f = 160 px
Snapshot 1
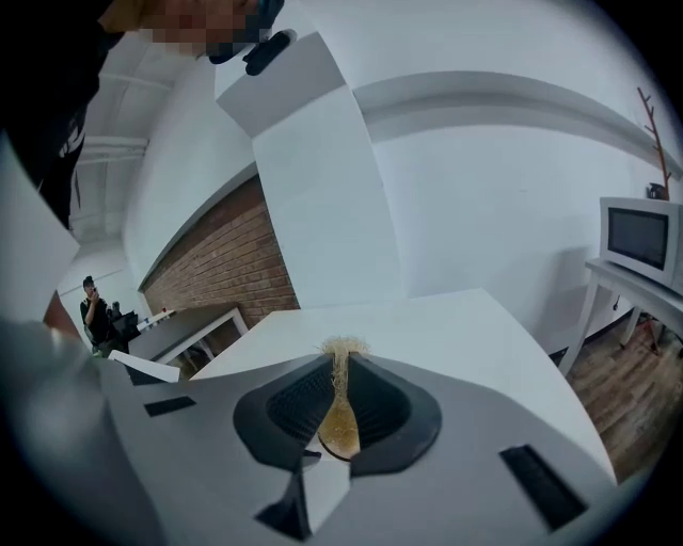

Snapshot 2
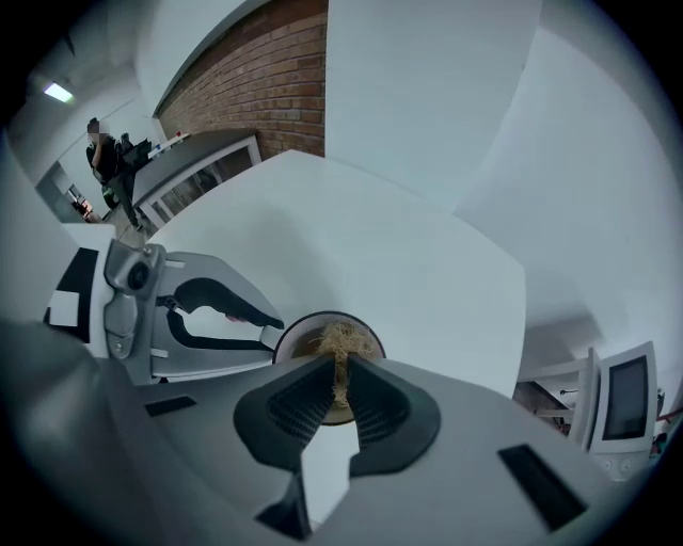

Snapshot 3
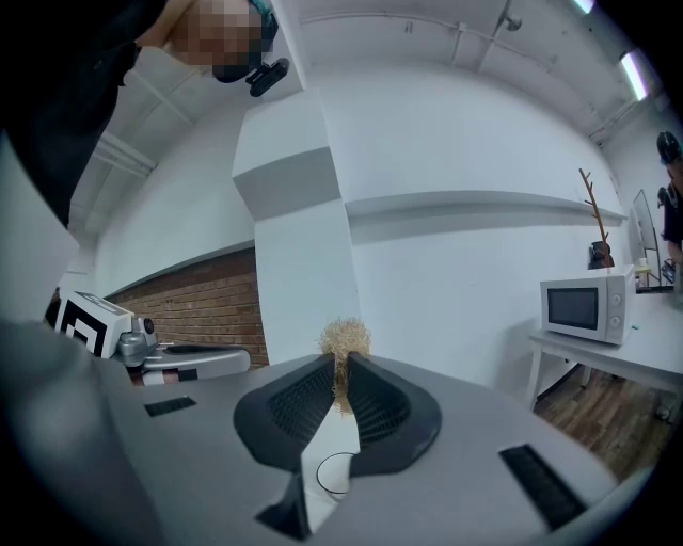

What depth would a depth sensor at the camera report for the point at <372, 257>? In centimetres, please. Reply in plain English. The distance between the lens and the point at <372, 257> is 73.4 cm.
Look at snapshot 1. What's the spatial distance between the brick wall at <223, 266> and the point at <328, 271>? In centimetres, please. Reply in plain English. The distance from the brick wall at <223, 266> to the point at <328, 271> is 89.2 cm.
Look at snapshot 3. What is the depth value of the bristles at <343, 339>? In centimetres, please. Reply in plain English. The bristles at <343, 339> sits 11.5 cm from the camera.
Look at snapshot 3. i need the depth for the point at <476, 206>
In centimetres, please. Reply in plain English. Measured from the camera, the point at <476, 206> is 68.8 cm away.
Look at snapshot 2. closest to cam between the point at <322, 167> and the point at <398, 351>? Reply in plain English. Of the point at <322, 167> and the point at <398, 351>, the camera is closer to the point at <398, 351>.
